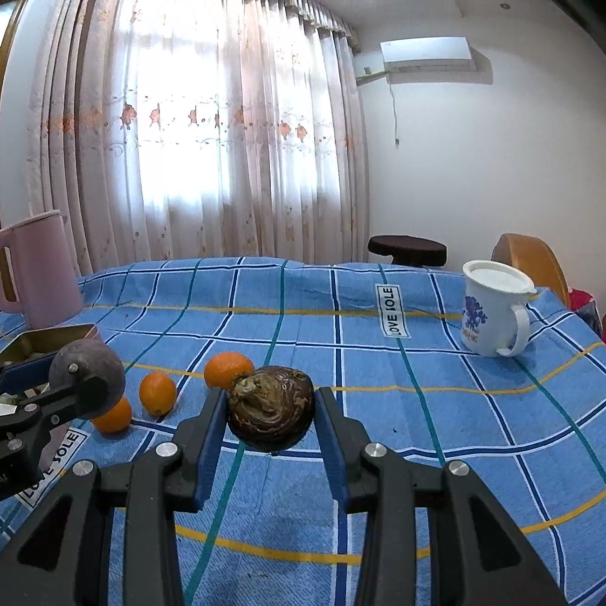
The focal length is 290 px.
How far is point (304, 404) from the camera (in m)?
0.111
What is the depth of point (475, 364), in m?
0.264
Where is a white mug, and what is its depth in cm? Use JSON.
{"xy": [493, 314], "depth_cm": 24.9}
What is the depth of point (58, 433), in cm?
19.5
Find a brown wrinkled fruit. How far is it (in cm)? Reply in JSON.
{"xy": [270, 408], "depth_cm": 10.9}
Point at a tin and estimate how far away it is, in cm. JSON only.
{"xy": [50, 336], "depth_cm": 31.6}
